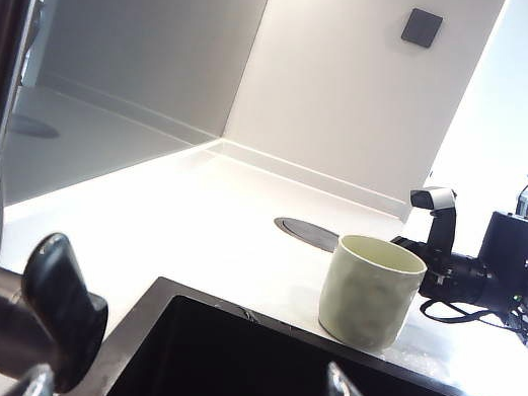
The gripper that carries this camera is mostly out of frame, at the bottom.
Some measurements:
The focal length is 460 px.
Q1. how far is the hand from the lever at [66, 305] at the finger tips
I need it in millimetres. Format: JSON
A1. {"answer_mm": 75}

